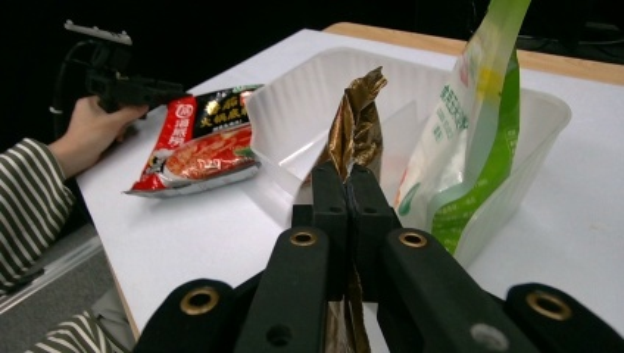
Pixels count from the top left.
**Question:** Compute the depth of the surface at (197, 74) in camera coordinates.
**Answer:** ~1132 mm.

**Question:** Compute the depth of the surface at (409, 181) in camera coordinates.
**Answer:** ~229 mm.

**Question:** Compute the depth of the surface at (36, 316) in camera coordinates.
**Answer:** ~1094 mm.

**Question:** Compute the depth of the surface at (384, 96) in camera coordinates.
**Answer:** ~325 mm.

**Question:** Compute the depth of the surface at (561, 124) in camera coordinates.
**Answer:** ~189 mm.

